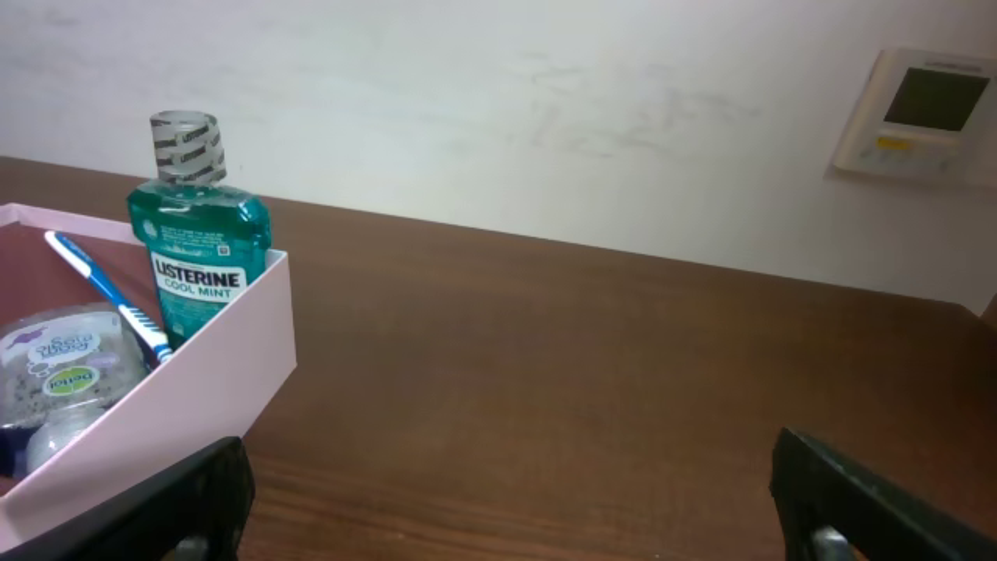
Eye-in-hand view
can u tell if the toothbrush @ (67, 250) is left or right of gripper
left

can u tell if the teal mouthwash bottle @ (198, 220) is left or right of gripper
left

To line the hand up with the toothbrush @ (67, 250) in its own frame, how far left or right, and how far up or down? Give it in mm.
280 to the left, then 48 down

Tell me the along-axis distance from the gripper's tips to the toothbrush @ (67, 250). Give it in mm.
232

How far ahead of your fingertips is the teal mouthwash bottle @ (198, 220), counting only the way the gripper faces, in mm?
192

